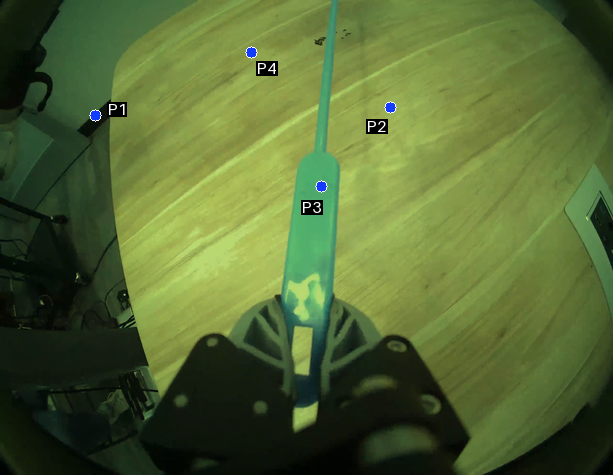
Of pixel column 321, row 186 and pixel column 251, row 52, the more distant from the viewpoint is pixel column 251, row 52.
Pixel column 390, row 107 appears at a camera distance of 0.259 metres.
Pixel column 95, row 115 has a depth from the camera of 1.454 metres.
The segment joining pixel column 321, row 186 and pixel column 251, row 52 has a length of 0.336 metres.
